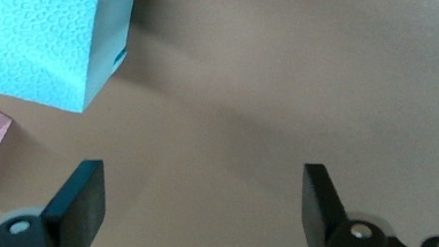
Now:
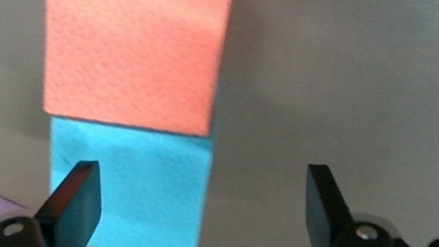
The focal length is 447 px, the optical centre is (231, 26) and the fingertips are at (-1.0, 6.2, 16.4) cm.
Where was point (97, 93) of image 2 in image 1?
out of view
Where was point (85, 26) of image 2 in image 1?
out of view
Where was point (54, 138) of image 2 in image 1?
out of view
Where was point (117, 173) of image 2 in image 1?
[11, 10]
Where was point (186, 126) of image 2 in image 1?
out of view
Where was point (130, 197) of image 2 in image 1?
[22, 38]
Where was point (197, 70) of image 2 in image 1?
out of view
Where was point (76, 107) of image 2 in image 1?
out of view
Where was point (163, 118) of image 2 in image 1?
out of view
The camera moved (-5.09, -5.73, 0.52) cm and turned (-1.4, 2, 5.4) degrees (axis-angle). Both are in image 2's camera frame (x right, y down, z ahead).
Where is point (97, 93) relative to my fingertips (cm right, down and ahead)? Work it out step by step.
Same point in image 1: out of view, so can't triangulate
Estimated depth ≈ 15.5 cm
Right of the camera = (x - centre x) * depth / focal length = (97 - 231) * 15.5 / 447 = -4.6 cm
Down from the camera = (y - centre y) * depth / focal length = (93 - 26) * 15.5 / 447 = 2.3 cm
Offset = (right, down, depth) - fingertips = (-4.6, 2.3, 15.5) - (-1.0, 6.2, 16.4) = (-3.6, -3.9, -0.9) cm
Between the fingers? no
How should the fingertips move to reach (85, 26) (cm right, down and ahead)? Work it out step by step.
Same point in image 1: out of view, so can't triangulate
Estimated depth ≈ 14.7 cm
Right of the camera = (x - centre x) * depth / focal length = (85 - 231) * 14.7 / 447 = -4.8 cm
Down from the camera = (y - centre y) * depth / focal length = (26 - 26) * 14.7 / 447 = 0.0 cm
Offset = (right, down, depth) - fingertips = (-4.8, 0.0, 14.7) - (-1.0, 6.2, 16.4) = (-3.8, -6.2, -1.7) cm
Between the fingers? no
